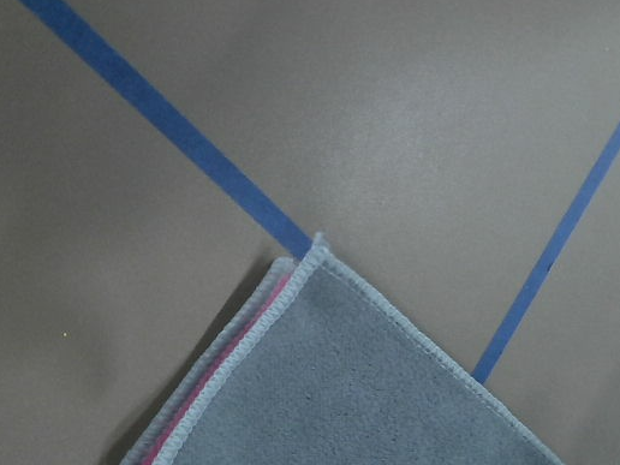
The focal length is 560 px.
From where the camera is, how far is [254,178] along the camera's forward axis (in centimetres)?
21.6

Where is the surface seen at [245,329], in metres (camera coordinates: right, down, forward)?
(-0.025, 0.037, 0.211)

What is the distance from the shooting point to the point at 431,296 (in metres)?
0.254

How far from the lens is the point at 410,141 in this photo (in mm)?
248

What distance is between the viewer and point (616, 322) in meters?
0.312

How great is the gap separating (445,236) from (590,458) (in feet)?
0.528

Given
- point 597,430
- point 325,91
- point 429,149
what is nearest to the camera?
point 325,91

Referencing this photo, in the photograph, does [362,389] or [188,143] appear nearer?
[188,143]

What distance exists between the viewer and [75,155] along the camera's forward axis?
18.7 centimetres

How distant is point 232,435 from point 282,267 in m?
0.068

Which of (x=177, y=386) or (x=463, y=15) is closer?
(x=177, y=386)

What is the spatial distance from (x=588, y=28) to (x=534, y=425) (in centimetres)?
20.9

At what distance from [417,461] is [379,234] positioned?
106 mm

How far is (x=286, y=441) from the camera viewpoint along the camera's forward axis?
22.2 cm

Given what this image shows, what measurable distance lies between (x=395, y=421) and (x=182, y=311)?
0.360 feet

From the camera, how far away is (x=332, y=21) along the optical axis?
0.231 meters

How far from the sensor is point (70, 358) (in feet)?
0.611

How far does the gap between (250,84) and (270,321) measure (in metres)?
0.090

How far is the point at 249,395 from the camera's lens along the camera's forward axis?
0.214 m

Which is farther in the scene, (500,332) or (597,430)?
(597,430)

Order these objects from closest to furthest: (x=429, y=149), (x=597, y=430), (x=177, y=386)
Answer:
(x=177, y=386), (x=429, y=149), (x=597, y=430)

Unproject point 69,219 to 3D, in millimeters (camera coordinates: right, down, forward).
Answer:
(-81, -4, 186)

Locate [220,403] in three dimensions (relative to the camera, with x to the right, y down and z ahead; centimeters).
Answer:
(-3.4, 6.4, 20.7)
